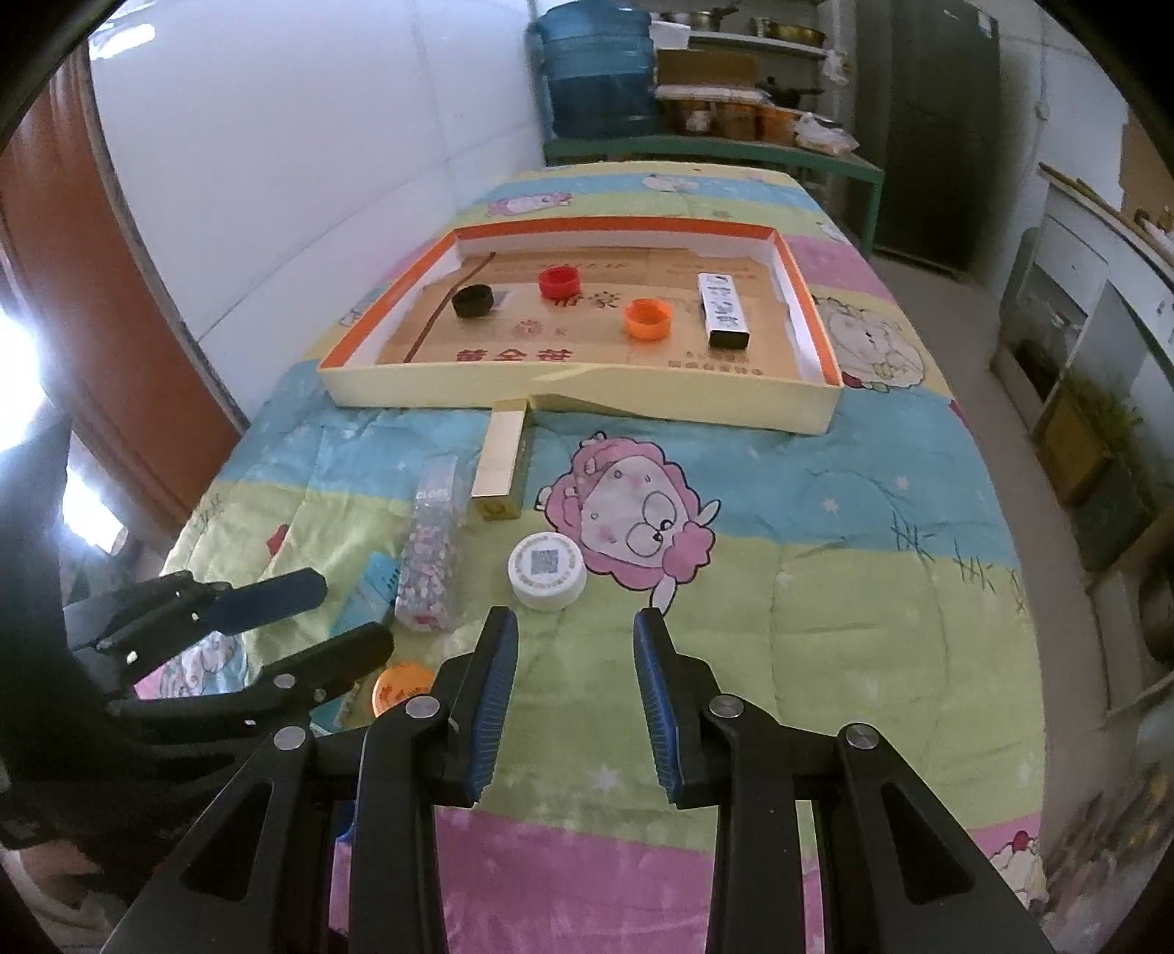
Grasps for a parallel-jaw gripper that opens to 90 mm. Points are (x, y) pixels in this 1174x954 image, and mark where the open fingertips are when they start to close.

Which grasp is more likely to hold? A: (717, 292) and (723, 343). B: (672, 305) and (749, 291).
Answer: B

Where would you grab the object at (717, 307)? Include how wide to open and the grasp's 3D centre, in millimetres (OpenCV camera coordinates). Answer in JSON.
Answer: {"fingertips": [[687, 315], [752, 318]], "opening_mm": 45, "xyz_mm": [94, -124, 274]}

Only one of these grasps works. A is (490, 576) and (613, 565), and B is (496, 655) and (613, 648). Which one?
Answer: A

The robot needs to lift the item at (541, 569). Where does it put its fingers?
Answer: [[487, 596], [609, 555]]

